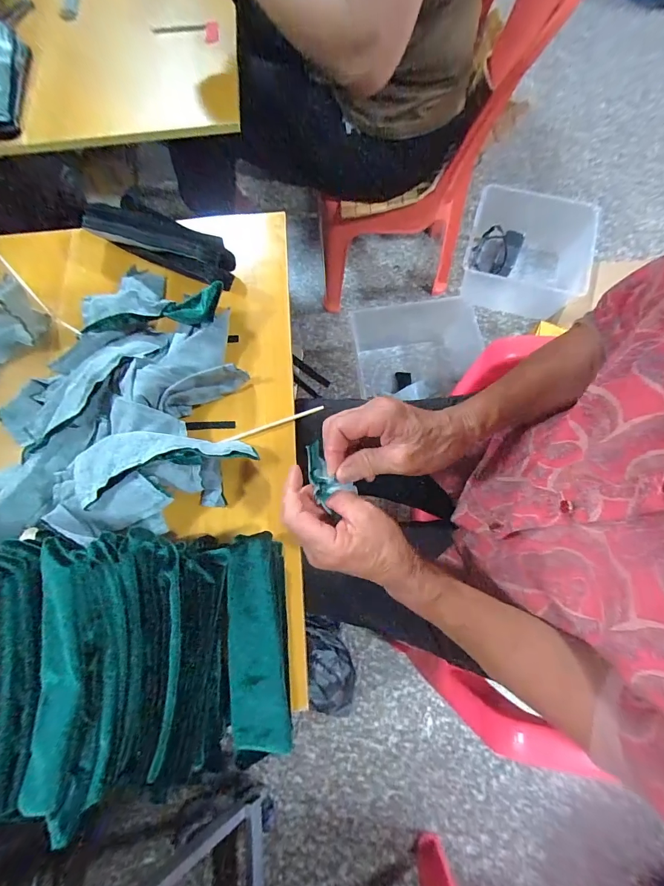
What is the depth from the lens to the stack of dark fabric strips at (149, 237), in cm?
45.5
